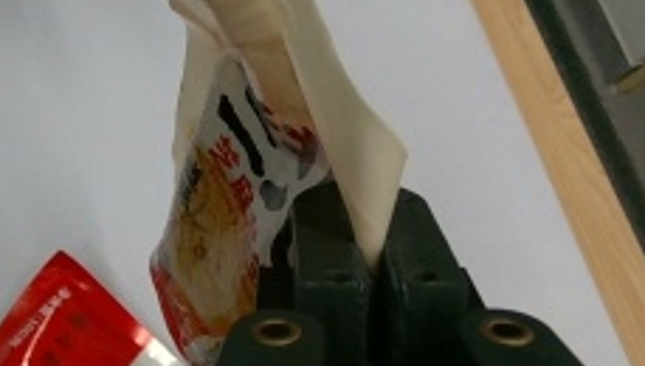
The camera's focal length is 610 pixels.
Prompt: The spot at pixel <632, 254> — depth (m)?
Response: 0.51 m

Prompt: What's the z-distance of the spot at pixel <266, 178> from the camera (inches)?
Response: 5 in

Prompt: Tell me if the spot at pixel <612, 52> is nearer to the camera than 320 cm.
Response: yes

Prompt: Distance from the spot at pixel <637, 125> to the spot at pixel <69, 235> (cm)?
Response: 151 cm

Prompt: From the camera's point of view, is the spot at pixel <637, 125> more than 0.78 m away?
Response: yes

